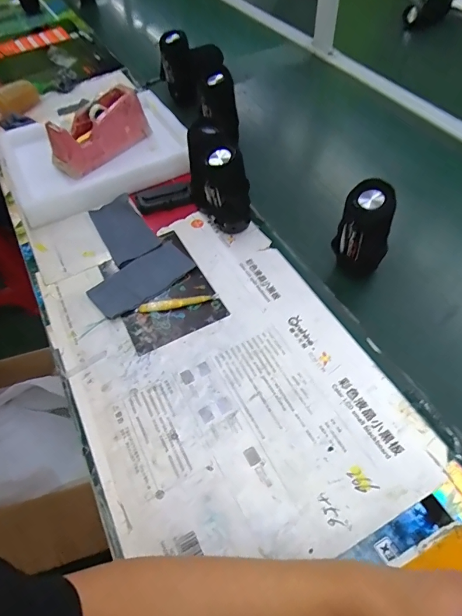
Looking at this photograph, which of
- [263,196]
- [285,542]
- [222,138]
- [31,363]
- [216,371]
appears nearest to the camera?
[285,542]

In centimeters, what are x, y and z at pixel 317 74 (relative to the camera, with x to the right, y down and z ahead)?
(25.6, -69.5, 117.8)

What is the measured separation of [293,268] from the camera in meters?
0.626

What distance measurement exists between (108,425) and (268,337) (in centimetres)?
24.1

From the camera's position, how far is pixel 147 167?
2.681 ft

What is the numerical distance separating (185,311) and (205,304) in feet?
0.102

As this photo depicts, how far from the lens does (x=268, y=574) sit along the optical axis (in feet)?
1.134

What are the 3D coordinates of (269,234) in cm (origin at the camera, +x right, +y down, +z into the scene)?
(6.6, -12.5, 67.4)

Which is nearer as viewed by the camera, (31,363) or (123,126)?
(123,126)

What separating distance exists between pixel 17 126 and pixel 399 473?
0.995 m

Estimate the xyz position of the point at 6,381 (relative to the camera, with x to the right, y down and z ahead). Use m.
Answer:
(-0.592, 0.194, 1.043)

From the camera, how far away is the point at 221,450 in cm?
47.1

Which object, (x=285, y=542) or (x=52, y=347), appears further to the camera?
(x=52, y=347)

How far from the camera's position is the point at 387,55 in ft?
4.158

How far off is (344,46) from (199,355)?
121.2 centimetres

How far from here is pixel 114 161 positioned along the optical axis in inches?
32.69

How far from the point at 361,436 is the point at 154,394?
265 millimetres

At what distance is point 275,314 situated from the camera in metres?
0.586

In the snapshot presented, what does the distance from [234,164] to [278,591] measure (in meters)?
0.526

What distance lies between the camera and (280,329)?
568 millimetres

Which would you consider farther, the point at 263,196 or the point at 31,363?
the point at 263,196

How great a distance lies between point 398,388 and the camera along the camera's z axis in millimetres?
503

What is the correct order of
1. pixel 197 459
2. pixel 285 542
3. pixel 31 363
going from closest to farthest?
pixel 285 542
pixel 197 459
pixel 31 363
